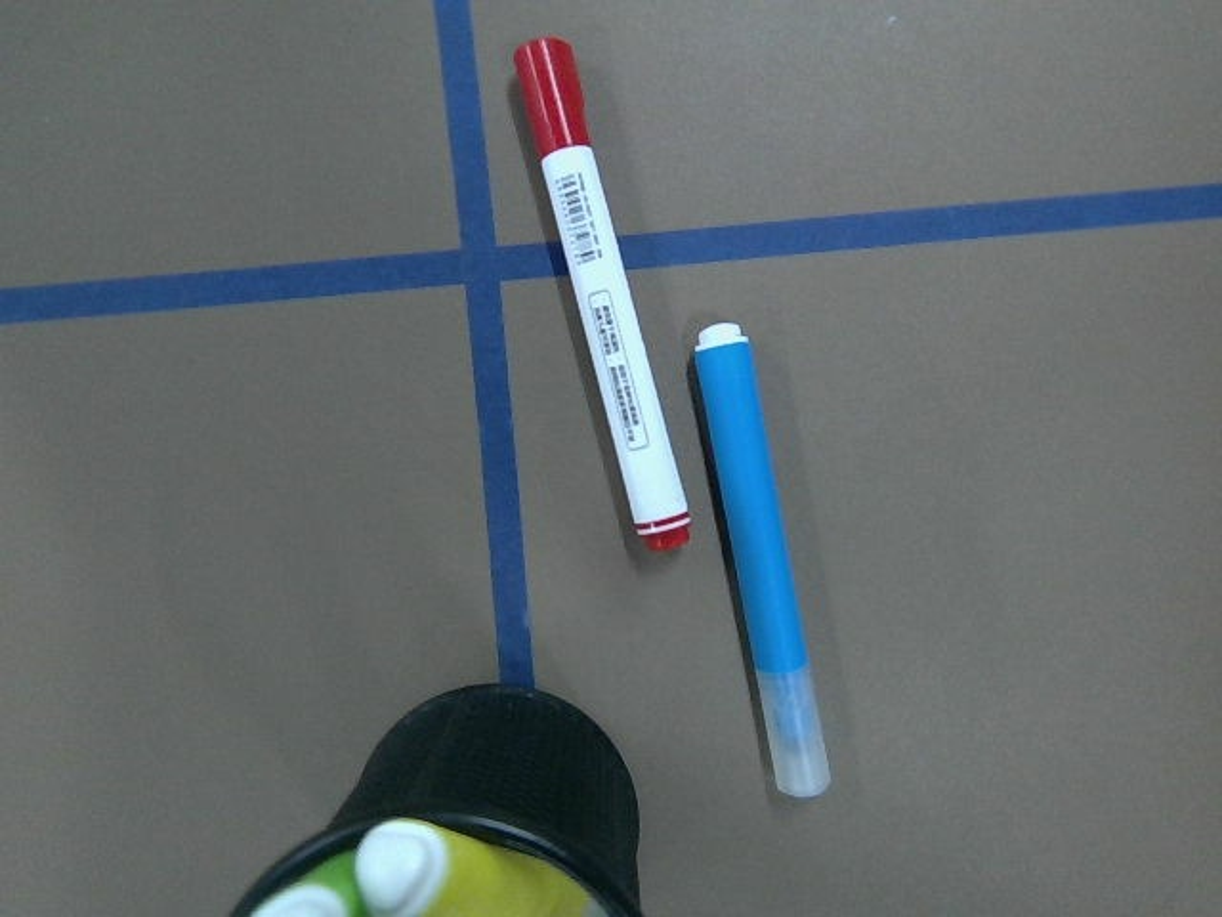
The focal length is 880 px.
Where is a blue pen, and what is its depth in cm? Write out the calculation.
Pixel: (722, 352)
Endpoints: (717, 325), (804, 795)
Size in pixels = sqrt((804 - 717)^2 + (795 - 325)^2) = 478 px
True size: about 13.3 cm
Distance = focal length * true size / size in pixels = 880 * 13.3 / 478 = 24.5 cm
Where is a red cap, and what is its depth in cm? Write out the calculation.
Pixel: (545, 62)
Endpoints: (539, 38), (566, 145)
Size in pixels = sqrt((566 - 539)^2 + (145 - 38)^2) = 110 px
True size: about 3.0 cm
Distance = focal length * true size / size in pixels = 880 * 3.0 / 110 = 24.0 cm
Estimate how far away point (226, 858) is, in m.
0.253
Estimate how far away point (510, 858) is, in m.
0.163
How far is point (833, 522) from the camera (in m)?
0.256
